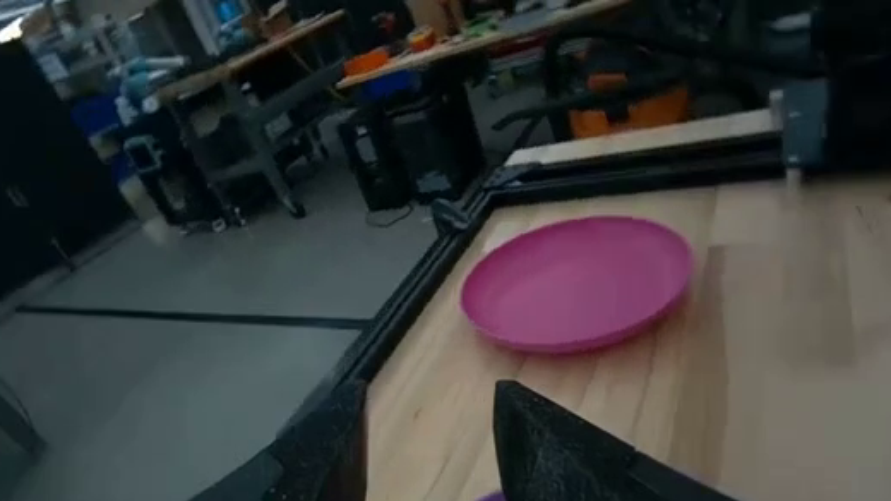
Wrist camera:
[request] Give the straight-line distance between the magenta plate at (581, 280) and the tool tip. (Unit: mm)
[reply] Approximately 437 millimetres
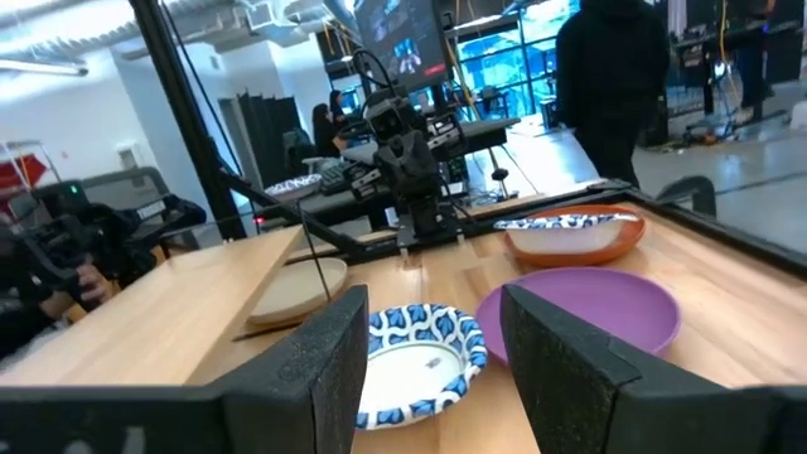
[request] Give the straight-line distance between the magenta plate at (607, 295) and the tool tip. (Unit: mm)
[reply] Approximately 415 millimetres
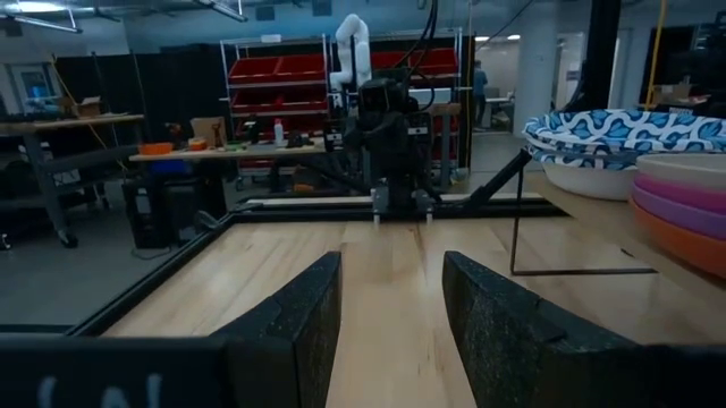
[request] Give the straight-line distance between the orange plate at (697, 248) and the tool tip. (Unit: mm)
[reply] Approximately 180 millimetres
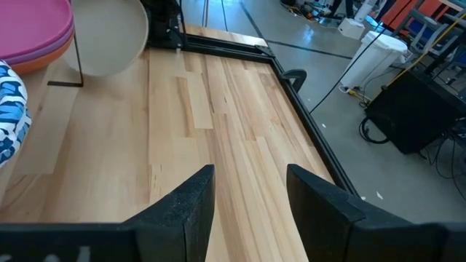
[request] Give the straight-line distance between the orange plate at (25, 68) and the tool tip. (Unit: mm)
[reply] Approximately 296 millimetres
